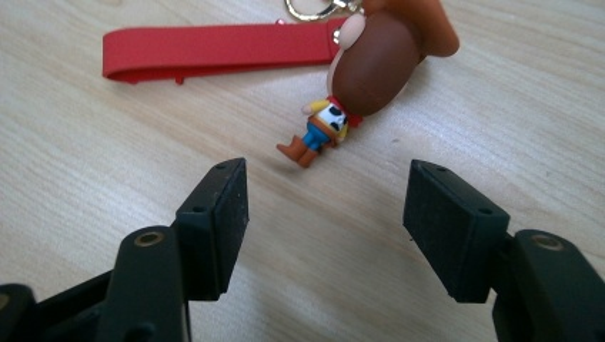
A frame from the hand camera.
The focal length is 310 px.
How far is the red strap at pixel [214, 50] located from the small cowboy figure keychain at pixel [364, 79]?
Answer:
It's about 6.0 centimeters.
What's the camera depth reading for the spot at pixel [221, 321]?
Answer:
The spot at pixel [221, 321] sits about 11.4 centimeters away.
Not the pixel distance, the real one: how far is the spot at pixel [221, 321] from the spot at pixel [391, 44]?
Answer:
Just about 11.3 centimeters.
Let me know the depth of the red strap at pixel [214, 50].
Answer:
11.9 centimeters from the camera.
